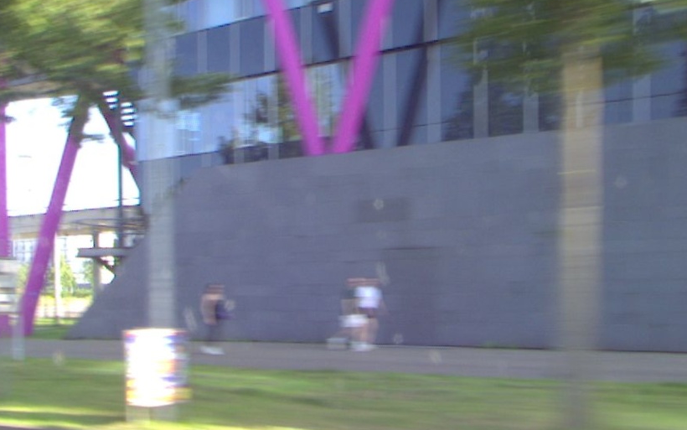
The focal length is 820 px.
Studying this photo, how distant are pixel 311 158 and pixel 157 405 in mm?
13325

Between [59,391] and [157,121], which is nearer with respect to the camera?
[157,121]

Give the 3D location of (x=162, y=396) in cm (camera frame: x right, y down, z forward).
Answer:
(-222, 215, 989)

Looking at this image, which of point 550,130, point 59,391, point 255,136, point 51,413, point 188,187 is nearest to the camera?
point 51,413

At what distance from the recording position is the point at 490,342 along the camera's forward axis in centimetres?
1976

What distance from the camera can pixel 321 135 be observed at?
22980 millimetres

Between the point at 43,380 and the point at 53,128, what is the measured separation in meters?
4.54

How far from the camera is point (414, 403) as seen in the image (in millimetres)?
11566

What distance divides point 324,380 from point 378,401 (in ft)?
9.32

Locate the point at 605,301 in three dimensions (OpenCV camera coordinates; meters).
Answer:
(5.87, 1.88, 18.64)

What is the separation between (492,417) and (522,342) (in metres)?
9.29

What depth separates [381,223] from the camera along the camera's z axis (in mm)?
21404

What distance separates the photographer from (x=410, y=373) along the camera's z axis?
15.3 m

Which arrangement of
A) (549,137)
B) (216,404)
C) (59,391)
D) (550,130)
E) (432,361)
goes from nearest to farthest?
(216,404) → (59,391) → (432,361) → (549,137) → (550,130)

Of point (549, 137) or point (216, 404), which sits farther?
point (549, 137)

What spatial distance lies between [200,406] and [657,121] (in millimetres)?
12134

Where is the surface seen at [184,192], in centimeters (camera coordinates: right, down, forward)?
(-476, -63, 2459)

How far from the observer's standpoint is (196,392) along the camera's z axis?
12943 mm

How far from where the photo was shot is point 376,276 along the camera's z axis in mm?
21364

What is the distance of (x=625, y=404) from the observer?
1109 centimetres

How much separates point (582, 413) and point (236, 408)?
4941mm

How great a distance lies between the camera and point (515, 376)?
14.5 metres

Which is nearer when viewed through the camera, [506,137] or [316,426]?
[316,426]
